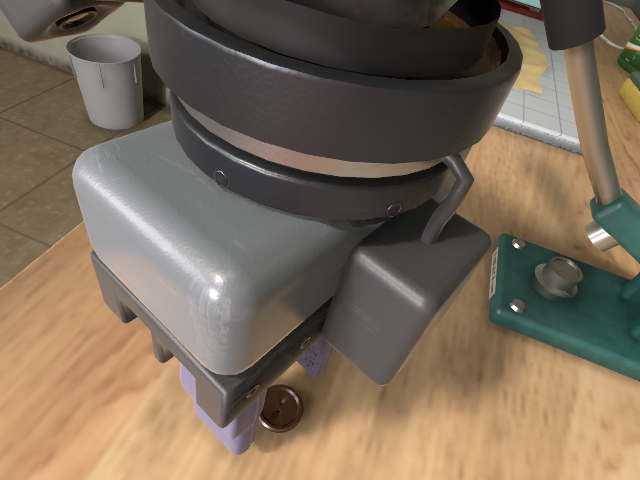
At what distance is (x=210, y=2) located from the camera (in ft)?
0.21

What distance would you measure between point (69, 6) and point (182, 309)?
3.41 inches

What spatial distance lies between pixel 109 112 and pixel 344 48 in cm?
174.1

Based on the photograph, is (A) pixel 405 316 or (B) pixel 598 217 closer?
(A) pixel 405 316

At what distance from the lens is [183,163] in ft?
0.27

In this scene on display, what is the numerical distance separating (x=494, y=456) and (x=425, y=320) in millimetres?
166

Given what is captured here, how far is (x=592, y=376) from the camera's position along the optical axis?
0.25 metres

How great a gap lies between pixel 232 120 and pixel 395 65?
0.082 ft

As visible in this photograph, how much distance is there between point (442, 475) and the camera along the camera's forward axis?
7.70 inches

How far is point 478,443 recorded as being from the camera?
209mm

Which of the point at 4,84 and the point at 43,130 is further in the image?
the point at 4,84

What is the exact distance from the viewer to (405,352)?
91 millimetres

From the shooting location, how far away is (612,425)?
0.23m

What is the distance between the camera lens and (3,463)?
16.9cm

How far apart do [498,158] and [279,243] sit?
392 mm

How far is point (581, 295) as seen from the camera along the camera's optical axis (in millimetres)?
276

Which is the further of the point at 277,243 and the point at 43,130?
the point at 43,130

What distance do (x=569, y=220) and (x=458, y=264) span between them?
1.072 feet

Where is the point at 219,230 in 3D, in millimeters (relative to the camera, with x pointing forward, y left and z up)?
(70, 17, 2)

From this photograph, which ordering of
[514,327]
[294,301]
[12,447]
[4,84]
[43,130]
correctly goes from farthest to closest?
[4,84] > [43,130] > [514,327] > [12,447] > [294,301]

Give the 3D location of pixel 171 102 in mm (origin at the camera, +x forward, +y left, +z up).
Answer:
(82, 29, 27)

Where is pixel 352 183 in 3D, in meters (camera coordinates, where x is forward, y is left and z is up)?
(0.072, -0.006, 0.010)

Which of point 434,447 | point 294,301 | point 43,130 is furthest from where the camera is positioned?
point 43,130
